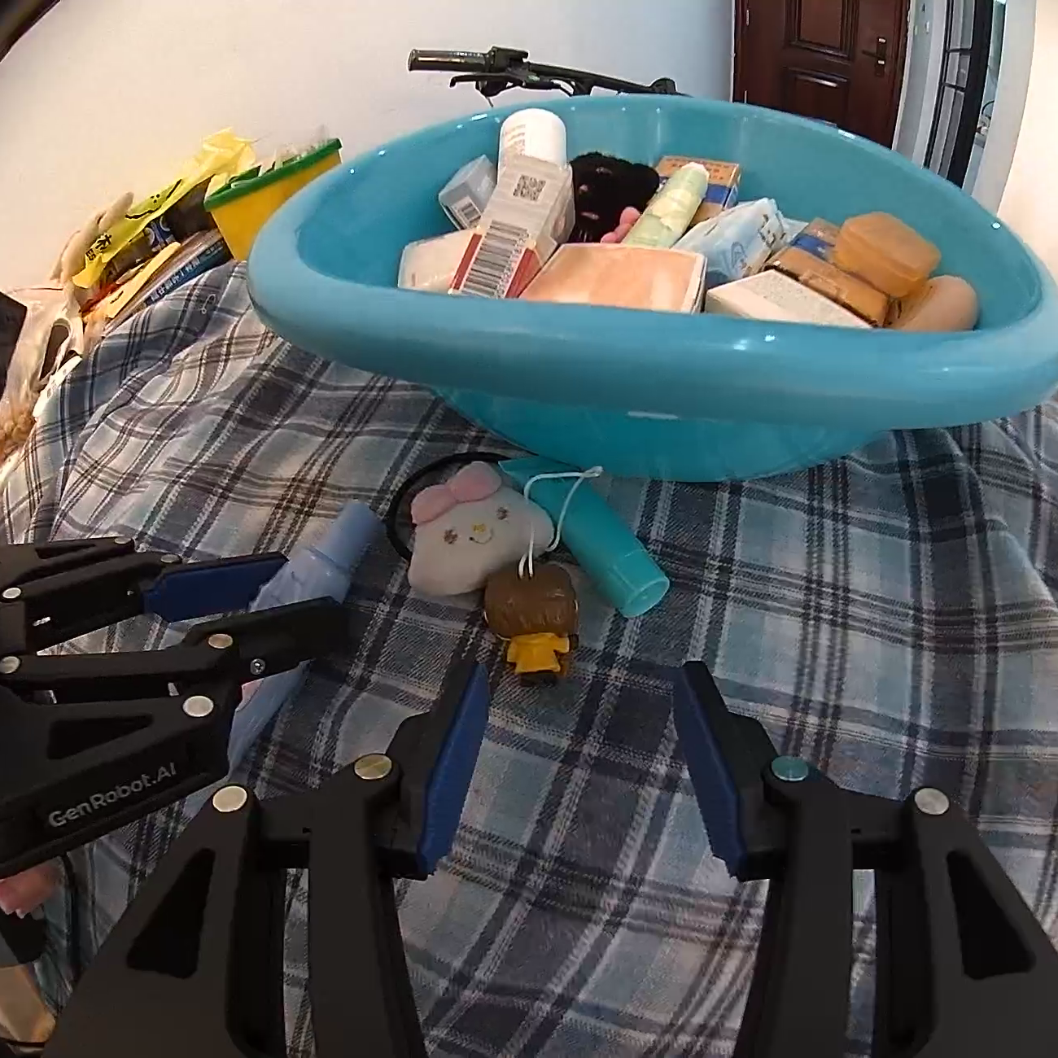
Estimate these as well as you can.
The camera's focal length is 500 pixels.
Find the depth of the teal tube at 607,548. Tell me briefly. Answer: 14.8 cm from the camera.
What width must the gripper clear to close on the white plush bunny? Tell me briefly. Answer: Close to 4.0 cm.
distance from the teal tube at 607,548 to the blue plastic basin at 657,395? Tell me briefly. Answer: Around 7.9 cm, point to point.
